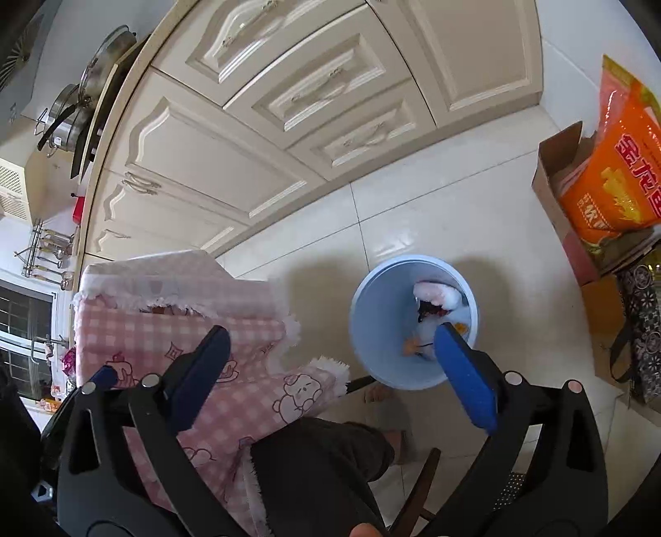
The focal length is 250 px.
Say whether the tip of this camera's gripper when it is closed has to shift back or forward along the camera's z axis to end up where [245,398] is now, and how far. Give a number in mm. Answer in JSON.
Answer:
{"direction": "forward", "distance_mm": 118}

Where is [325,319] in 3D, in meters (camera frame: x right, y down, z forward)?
(-0.024, 0.218, 0.847)

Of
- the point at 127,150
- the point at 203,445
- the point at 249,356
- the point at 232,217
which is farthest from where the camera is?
the point at 232,217

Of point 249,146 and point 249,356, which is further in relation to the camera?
point 249,146

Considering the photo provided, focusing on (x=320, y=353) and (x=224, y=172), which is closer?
(x=224, y=172)

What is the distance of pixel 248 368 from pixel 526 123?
100.7 cm

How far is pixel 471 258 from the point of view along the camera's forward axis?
62.8 cm

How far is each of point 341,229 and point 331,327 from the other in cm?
34.0

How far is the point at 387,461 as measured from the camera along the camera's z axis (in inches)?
13.95

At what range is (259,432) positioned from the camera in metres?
0.23

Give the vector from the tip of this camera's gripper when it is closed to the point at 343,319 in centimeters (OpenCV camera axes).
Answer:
(3.5, 17.2, 68.0)

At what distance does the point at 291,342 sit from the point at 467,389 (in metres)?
0.35

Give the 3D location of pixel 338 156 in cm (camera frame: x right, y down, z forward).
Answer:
(1.9, -30.4, 74.6)

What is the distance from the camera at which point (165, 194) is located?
2.407 ft

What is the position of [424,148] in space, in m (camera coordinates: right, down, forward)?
(0.308, -0.359, 0.769)

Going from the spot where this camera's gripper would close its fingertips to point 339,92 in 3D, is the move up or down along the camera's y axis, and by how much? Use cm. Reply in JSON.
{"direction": "up", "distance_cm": 42.3}

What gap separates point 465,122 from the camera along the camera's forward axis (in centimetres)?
64.9

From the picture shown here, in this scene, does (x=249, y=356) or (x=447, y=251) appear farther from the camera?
(x=447, y=251)

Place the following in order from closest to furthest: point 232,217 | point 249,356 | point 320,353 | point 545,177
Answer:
1. point 249,356
2. point 545,177
3. point 320,353
4. point 232,217

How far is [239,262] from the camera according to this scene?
1190 millimetres

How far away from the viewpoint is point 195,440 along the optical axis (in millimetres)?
182

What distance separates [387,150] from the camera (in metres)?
0.75

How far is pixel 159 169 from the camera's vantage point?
61.9cm

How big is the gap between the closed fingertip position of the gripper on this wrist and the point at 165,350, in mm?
235

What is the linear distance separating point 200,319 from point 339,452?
255mm

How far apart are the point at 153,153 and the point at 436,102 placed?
2.644ft

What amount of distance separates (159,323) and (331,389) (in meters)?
0.26
